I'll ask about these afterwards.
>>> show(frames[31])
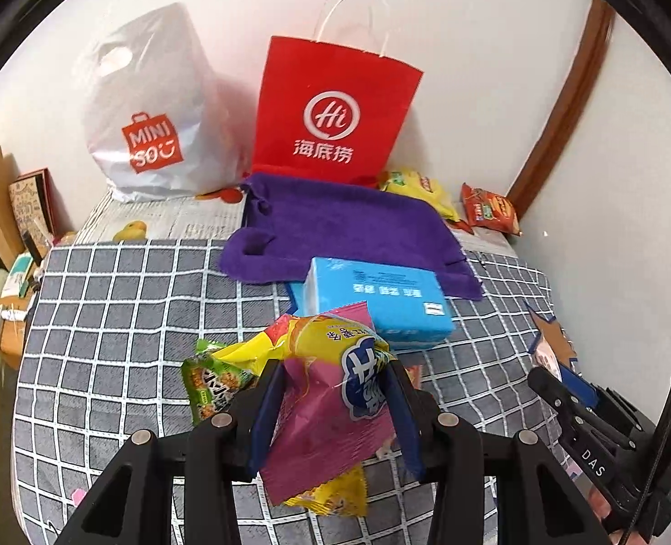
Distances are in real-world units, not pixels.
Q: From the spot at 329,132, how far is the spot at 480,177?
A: The Euclidean distance from the spot at 329,132 to the spot at 480,177 measures 45.4cm.
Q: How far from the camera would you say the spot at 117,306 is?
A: Relative to the camera, the spot at 117,306 sits at a depth of 24.8cm.
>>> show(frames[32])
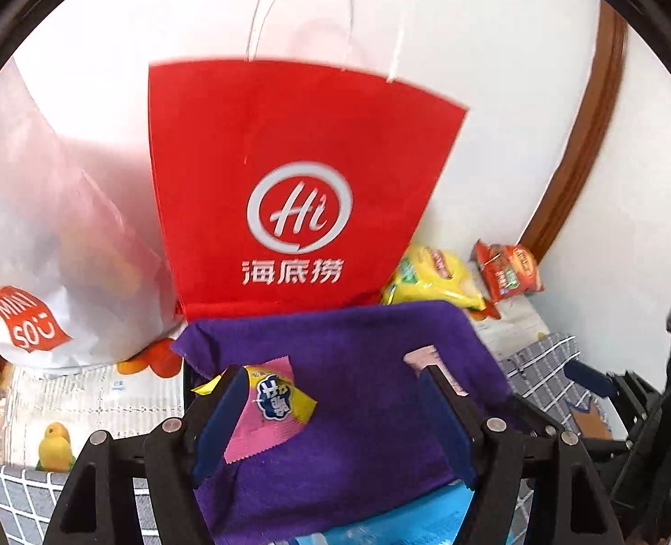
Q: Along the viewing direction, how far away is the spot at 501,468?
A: In this image, the depth of the spot at 501,468 is roughly 5.0cm.
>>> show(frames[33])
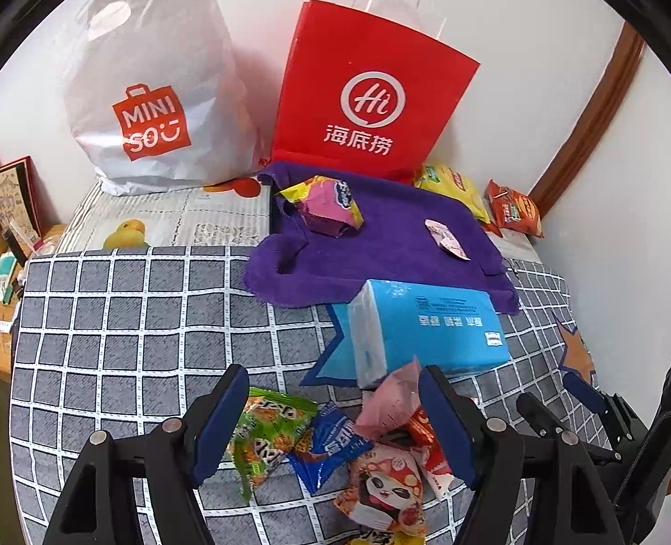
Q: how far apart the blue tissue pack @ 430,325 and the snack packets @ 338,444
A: The blue tissue pack @ 430,325 and the snack packets @ 338,444 are 12.3cm apart.
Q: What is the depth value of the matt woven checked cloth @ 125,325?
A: From the lens, the matt woven checked cloth @ 125,325 is about 19.9cm away.
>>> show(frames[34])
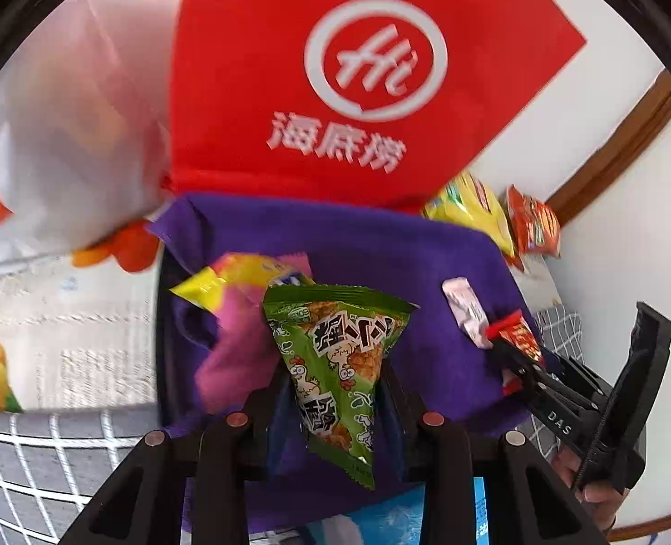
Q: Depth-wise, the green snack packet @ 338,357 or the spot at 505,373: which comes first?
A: In the comparison between the green snack packet @ 338,357 and the spot at 505,373, the closer to the camera is the green snack packet @ 338,357.
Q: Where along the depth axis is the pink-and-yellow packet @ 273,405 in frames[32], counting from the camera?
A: The camera is separated from the pink-and-yellow packet @ 273,405 in frames[32] by 18.3cm.
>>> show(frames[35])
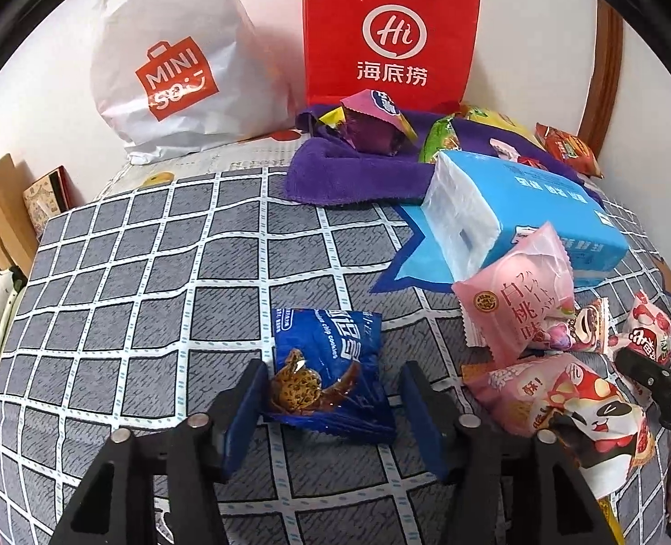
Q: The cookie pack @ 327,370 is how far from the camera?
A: In camera coordinates, the cookie pack @ 327,370 has a depth of 10.1cm.
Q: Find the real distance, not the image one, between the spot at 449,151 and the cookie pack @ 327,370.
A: The segment joining the spot at 449,151 and the cookie pack @ 327,370 has a length of 15.7cm.
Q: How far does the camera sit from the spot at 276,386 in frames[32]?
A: The spot at 276,386 in frames[32] has a depth from the camera of 18.9cm.
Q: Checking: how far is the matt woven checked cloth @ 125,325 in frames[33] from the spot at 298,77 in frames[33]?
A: The segment joining the matt woven checked cloth @ 125,325 in frames[33] and the spot at 298,77 in frames[33] has a length of 32.8cm.
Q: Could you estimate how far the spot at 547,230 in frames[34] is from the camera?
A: From where the picture was taken, the spot at 547,230 in frames[34] is about 41.3cm away.
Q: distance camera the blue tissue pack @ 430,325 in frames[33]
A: Measured from the camera, the blue tissue pack @ 430,325 in frames[33] is 22.7cm away.
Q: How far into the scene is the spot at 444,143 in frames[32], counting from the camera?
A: The range from the camera to the spot at 444,143 in frames[32] is 19.5cm.
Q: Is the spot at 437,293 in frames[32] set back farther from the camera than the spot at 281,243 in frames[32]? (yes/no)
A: yes
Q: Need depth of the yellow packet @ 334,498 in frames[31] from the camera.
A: Along the camera's viewing axis, the yellow packet @ 334,498 in frames[31] is 14.1cm out.
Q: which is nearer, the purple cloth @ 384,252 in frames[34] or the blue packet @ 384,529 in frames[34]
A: The purple cloth @ 384,252 in frames[34] and the blue packet @ 384,529 in frames[34] differ in depth, and the closer of them is the blue packet.
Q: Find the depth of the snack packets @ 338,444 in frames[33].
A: The camera is separated from the snack packets @ 338,444 in frames[33] by 17.5cm.
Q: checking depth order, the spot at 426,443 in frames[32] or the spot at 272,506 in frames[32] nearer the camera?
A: Of the spot at 426,443 in frames[32] and the spot at 272,506 in frames[32], the camera is closer to the spot at 272,506 in frames[32].
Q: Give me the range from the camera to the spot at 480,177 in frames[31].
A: The distance between the lens and the spot at 480,177 in frames[31] is 63.6cm.
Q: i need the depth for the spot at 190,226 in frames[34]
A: The depth of the spot at 190,226 in frames[34] is 16.6cm.
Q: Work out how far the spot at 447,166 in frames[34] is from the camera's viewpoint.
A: The distance from the camera to the spot at 447,166 in frames[34] is 20.4cm.
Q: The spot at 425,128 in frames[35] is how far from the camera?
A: Measured from the camera, the spot at 425,128 in frames[35] is 33.9cm away.
